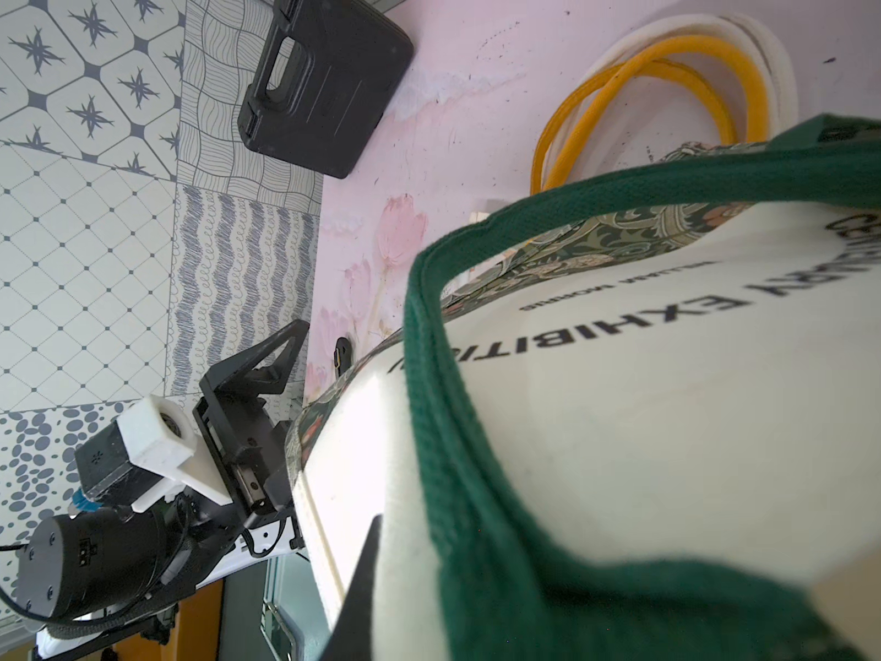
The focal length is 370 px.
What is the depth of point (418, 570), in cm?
6.8
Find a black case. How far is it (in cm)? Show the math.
Location: (306, 122)
Edges: (260, 60), (388, 101)
Size in the image = √((388 - 260)² + (101 - 60)²) = 134 px
Actual size ≈ 19.0 cm
Distance from the camera = focal length × actual size / size in the image = 370 × 19.0 / 134 = 52.5 cm
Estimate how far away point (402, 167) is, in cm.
58.3
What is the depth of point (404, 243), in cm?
58.1
